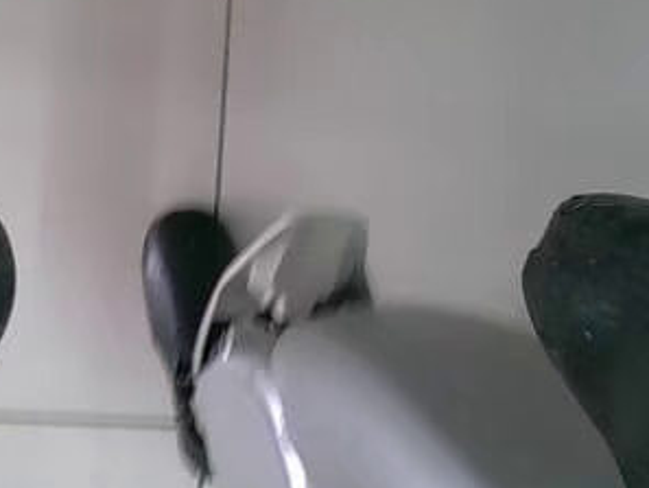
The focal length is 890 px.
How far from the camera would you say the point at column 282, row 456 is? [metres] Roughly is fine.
0.27

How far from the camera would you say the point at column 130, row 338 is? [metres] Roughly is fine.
0.62

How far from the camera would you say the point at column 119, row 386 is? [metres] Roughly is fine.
0.62

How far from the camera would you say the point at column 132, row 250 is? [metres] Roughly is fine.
0.61

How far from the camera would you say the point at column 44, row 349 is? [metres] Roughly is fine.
0.61

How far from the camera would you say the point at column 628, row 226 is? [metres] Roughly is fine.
0.09

